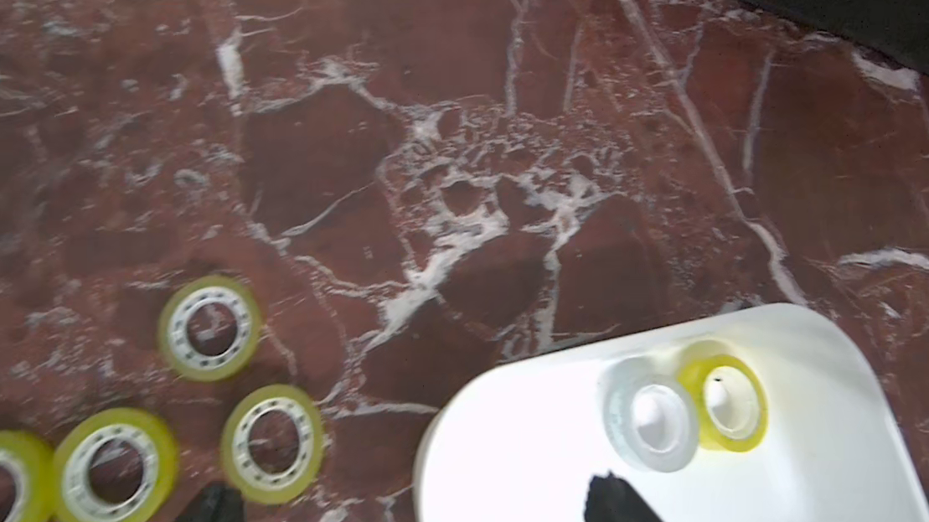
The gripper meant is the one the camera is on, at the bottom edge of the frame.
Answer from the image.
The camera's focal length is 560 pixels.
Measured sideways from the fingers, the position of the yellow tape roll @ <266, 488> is 0.065m left.
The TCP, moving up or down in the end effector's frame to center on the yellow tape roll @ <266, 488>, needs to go 0.141m down.
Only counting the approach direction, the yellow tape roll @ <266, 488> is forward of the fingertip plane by 0.106m.
